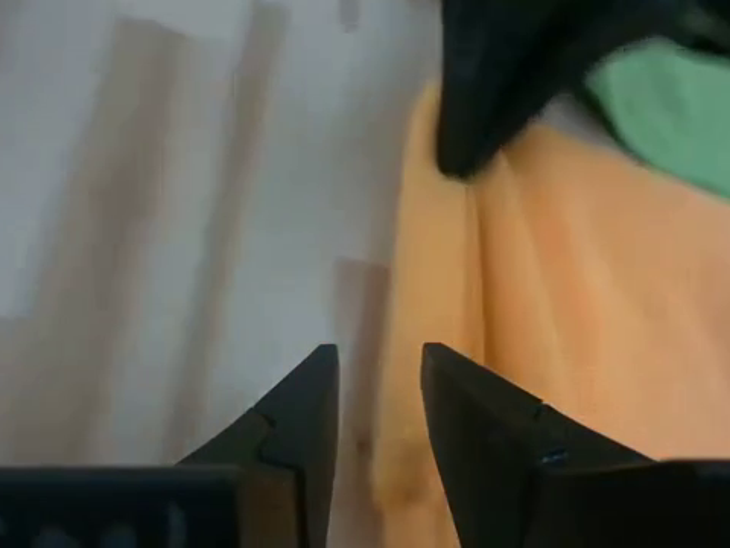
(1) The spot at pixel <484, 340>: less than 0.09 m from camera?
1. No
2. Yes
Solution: 1
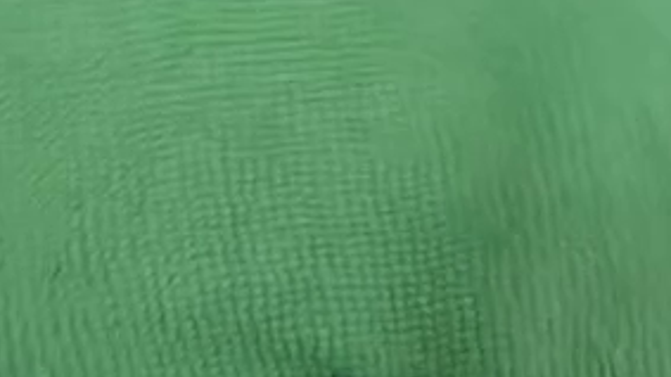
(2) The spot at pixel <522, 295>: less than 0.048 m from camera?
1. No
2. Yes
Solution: 1
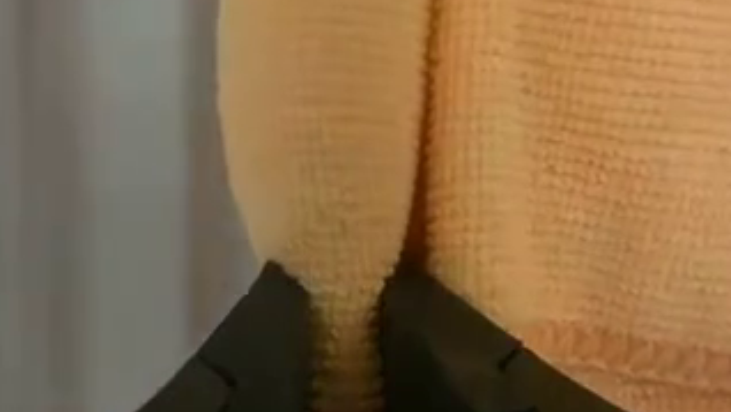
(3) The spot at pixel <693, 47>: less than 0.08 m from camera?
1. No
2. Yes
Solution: 1
